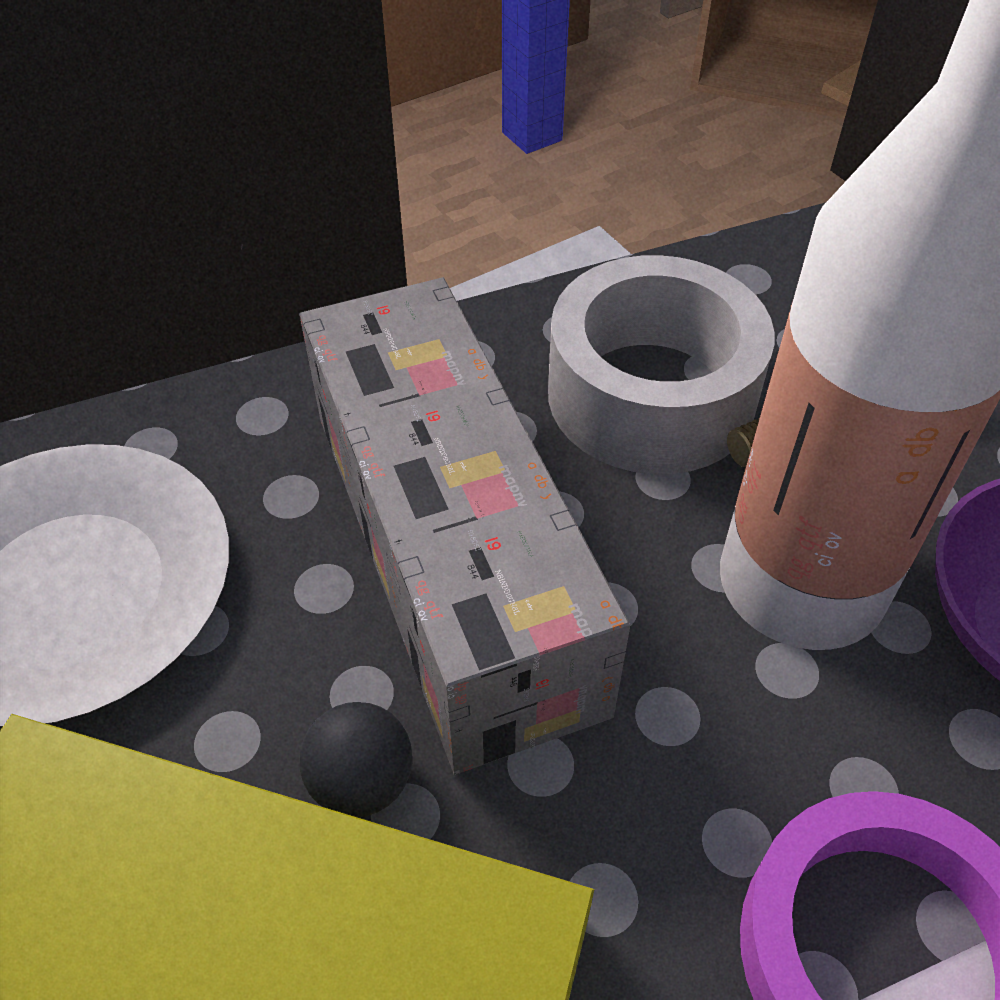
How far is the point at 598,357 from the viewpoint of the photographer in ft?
1.641

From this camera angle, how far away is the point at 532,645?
1.222ft

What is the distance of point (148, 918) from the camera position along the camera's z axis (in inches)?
13.78

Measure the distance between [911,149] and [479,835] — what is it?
281mm

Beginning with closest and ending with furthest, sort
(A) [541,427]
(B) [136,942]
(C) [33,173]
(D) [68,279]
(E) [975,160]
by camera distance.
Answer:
1. (E) [975,160]
2. (B) [136,942]
3. (A) [541,427]
4. (C) [33,173]
5. (D) [68,279]

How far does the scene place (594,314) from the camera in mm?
537

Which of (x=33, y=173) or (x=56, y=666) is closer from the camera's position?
(x=56, y=666)

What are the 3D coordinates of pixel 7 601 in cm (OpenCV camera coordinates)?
(-21.9, 4.5, 46.8)

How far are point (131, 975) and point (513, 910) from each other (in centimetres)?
12.5

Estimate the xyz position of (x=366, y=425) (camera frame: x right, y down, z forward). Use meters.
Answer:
(-0.055, -0.031, 0.438)

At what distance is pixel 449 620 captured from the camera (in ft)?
1.243

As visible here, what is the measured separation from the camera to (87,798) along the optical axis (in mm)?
376

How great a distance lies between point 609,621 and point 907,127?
18.6 cm

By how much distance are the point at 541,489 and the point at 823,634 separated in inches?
5.45

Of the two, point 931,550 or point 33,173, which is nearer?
point 931,550

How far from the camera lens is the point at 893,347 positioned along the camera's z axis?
323mm

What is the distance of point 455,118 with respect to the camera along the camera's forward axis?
2.261 meters
